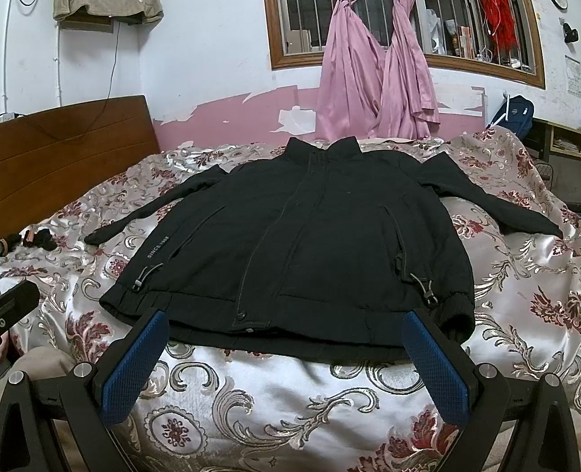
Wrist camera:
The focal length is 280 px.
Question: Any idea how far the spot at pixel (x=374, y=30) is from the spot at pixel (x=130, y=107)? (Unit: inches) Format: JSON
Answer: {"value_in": 58.5}

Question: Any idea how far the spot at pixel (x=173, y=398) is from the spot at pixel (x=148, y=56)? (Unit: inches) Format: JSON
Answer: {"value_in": 76.0}

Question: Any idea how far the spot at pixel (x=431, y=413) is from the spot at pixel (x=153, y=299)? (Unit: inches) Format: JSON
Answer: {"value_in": 13.5}

